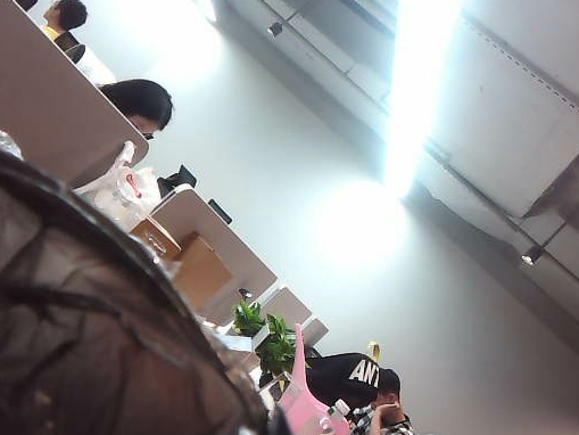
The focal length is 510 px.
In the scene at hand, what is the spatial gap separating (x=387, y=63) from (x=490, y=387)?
9.791ft

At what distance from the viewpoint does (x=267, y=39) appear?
5627mm

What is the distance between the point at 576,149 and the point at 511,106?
1.423ft

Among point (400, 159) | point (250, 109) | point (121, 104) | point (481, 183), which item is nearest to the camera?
point (121, 104)

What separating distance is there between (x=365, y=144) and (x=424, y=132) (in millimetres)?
1179

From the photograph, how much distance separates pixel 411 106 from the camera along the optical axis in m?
3.846

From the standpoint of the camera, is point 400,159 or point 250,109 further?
point 250,109

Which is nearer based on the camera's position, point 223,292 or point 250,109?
point 223,292

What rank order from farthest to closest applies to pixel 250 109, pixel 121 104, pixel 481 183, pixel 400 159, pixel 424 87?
pixel 250 109 > pixel 400 159 > pixel 481 183 > pixel 424 87 > pixel 121 104

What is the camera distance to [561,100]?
103.61 inches

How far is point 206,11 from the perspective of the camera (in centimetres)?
575.5

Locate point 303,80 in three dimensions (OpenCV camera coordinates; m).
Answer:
(0.145, -1.446, 5.439)

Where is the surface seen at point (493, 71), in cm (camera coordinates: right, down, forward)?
(114.4, -82.2, 286.1)

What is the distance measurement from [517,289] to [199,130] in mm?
3427

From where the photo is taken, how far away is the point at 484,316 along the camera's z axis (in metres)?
4.633

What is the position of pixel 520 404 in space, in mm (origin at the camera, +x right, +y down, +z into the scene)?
(1982, 1607, 4370)

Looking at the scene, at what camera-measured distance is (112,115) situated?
871mm

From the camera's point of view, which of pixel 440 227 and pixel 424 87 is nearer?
pixel 424 87

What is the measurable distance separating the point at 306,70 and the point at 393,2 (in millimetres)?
1589

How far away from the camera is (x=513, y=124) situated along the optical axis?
3.094 m

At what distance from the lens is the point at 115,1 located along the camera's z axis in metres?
5.143

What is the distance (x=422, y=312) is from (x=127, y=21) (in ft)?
13.280

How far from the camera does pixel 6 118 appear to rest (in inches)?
29.32
